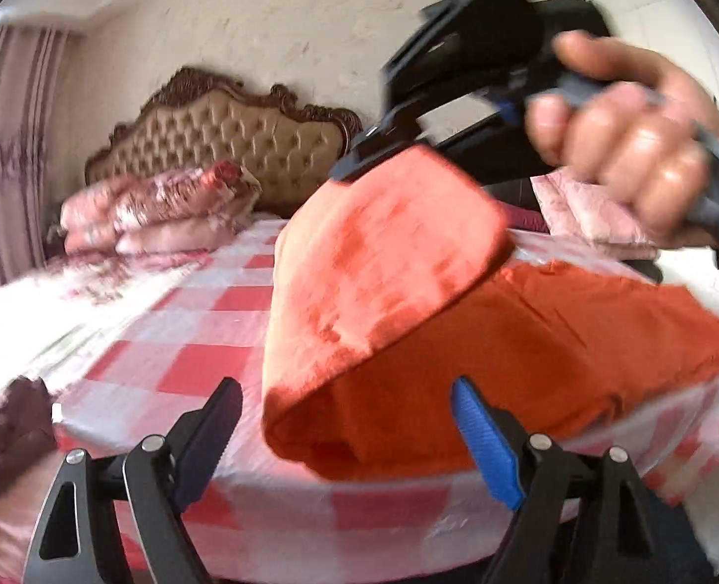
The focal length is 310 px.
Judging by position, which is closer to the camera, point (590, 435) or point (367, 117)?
point (590, 435)

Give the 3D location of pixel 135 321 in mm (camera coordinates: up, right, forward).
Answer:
(-26, -204, 223)

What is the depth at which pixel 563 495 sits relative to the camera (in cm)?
4.7

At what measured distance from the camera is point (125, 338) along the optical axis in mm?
195

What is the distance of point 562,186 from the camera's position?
92.8 centimetres

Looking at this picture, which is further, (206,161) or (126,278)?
(206,161)

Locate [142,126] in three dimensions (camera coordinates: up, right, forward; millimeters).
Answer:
(1089, -1386, 1380)

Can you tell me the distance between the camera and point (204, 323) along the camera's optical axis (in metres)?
0.226

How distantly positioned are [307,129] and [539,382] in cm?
158.8

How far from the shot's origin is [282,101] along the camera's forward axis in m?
1.372

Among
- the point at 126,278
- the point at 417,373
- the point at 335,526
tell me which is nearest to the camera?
the point at 335,526

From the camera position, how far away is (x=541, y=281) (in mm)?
298

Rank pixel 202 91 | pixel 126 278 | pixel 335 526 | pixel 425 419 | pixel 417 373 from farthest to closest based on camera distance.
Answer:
pixel 202 91 → pixel 126 278 → pixel 417 373 → pixel 425 419 → pixel 335 526

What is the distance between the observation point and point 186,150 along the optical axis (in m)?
1.465

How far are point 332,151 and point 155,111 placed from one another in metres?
1.220

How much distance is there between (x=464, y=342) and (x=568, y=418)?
3.59 inches

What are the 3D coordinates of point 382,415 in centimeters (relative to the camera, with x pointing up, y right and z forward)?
(-6.2, 1.2, 14.5)

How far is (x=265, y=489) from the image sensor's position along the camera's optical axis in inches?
4.53

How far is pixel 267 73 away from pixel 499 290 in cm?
175.8

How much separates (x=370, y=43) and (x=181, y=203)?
4.238 ft

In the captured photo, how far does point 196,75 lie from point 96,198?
3.044 feet

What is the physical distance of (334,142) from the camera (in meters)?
1.436

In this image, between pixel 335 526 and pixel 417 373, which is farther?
pixel 417 373
